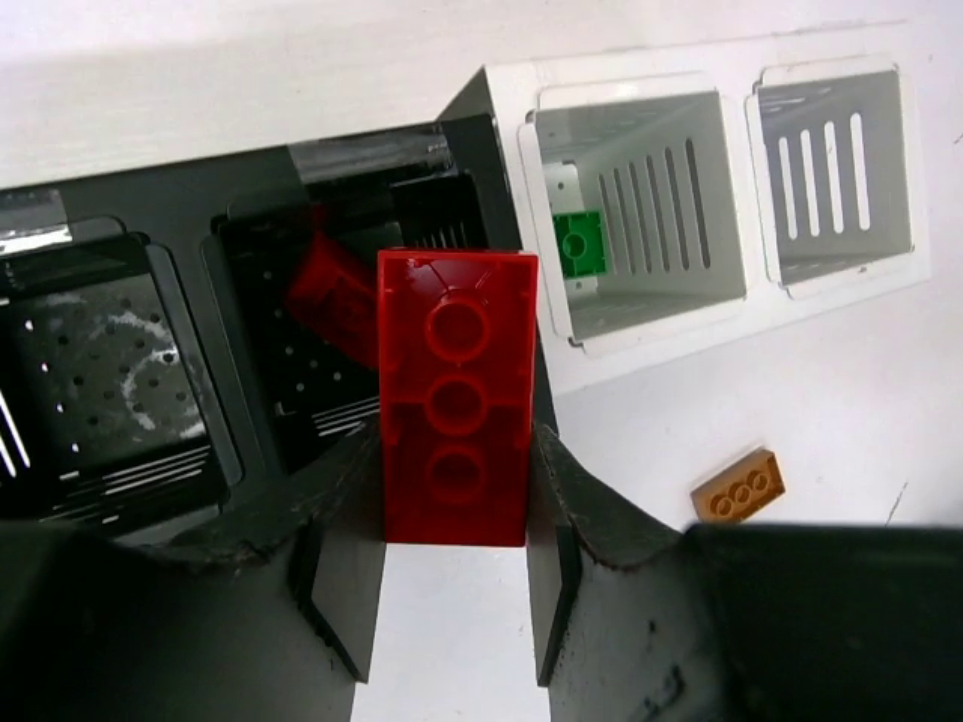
The along-axis distance from the fingertips to the green brick at pixel (580, 232) works out to 15.6 centimeters.
I need to move sideways to line up with the green brick at pixel (580, 232), and the move is 5.4 centimeters right.
The red lego at pixel (456, 309) is located 4.2 centimeters from the end effector's fingertips.
